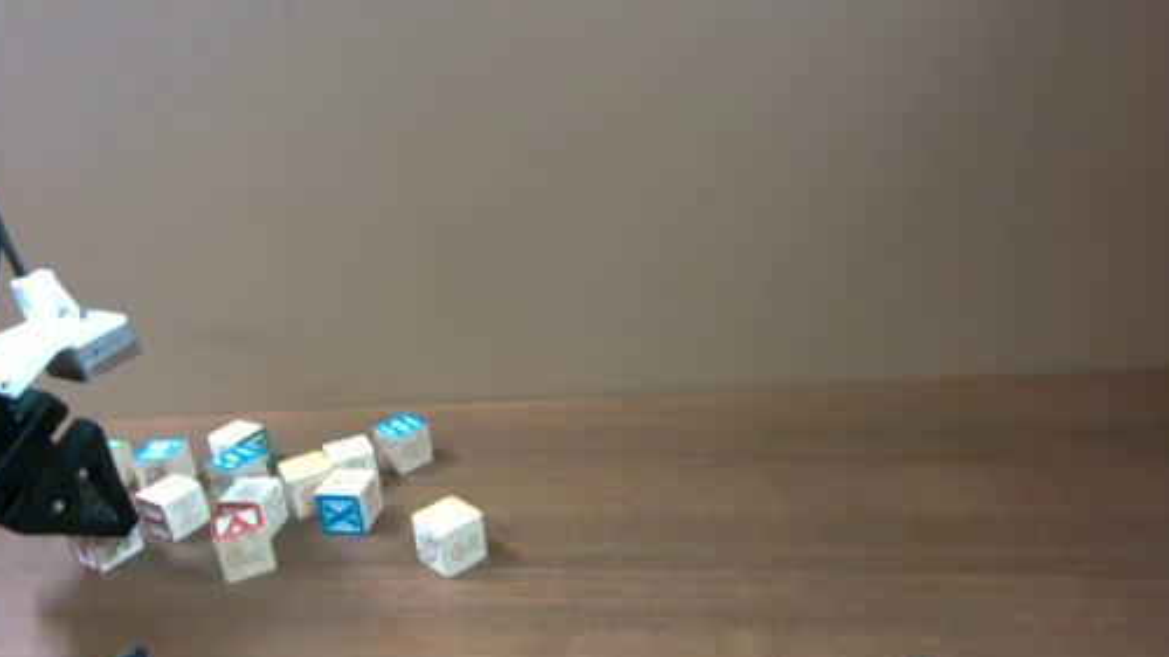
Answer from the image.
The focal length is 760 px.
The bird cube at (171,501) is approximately 1.6 inches in width.
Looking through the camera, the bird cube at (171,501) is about 18.6 inches away.
